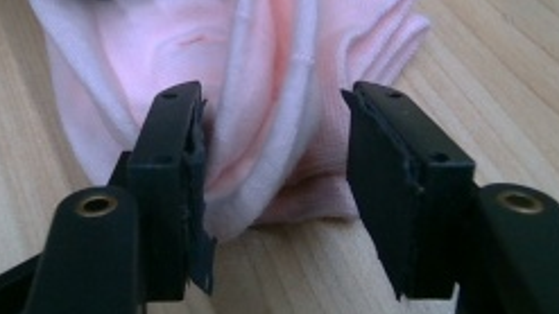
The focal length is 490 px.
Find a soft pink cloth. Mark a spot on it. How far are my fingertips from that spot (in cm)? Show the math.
Where the fingertips would meet: at (273, 116), depth ≈ 11.2 cm
Soft pink cloth: at (263, 16), depth ≈ 10.2 cm
Ahead = object depth − fingertip depth = 10.2 − 11.2 = -1.0 cm
Right of the fingertips ≈ -0.3 cm
Down from the fingertips ≈ -2.1 cm
Distance = √(ahead² + right² + down²) = √((-1.0)² + (-0.3)² + (-2.1)²) = 2.3 cm
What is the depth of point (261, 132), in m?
0.096
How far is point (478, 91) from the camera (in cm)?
14.1
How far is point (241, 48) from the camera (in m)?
0.097
